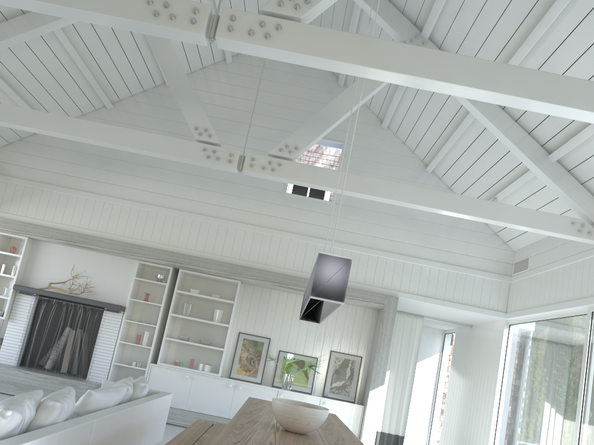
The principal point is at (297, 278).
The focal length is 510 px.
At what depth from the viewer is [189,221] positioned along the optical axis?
25.3 ft

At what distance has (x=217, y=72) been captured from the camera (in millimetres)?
8101

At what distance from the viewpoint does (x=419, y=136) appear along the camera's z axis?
7524 millimetres

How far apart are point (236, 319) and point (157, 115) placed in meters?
3.41

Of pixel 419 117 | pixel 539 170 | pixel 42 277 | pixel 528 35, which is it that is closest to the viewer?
pixel 528 35

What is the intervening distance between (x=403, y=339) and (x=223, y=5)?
590 cm

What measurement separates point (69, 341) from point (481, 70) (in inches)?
256

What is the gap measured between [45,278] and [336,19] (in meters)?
5.61

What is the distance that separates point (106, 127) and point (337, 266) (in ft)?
12.3

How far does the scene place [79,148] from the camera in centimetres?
784

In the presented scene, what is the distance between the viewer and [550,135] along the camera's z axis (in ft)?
17.8

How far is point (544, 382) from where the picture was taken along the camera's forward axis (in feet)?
20.7

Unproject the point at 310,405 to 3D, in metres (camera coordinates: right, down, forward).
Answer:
(0.10, 0.89, 3.60)

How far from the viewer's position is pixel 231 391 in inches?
292

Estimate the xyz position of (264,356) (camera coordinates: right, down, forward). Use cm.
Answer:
(-49, 119, 777)

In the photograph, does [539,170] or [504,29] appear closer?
[504,29]

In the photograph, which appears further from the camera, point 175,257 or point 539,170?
point 175,257

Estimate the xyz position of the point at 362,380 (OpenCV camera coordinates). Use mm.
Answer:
(994, 1552, 7785)

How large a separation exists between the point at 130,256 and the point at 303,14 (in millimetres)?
5149

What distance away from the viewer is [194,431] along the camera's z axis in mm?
4321

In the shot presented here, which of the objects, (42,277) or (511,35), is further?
(42,277)

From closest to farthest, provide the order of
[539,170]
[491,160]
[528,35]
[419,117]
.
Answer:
[528,35]
[539,170]
[491,160]
[419,117]

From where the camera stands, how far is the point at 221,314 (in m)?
7.72
